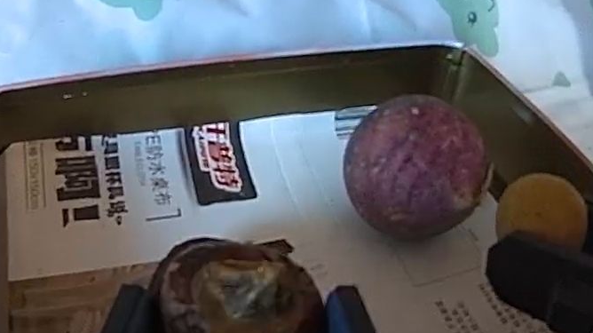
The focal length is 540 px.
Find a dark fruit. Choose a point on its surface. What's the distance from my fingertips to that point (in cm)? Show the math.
Where the fingertips would meet: at (236, 306), depth ≈ 13.1 cm
Dark fruit: at (413, 163), depth ≈ 16.1 cm
Forward = object depth - fingertip depth = 16.1 - 13.1 = 3.0 cm
Right of the fingertips ≈ 5.4 cm
Down from the fingertips ≈ -3.5 cm
Distance = √(forward² + right² + down²) = √(3.0² + 5.4² + (-3.5)²) = 7.1 cm
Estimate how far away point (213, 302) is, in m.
0.11
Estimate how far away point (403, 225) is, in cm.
16.8
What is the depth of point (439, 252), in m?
0.18
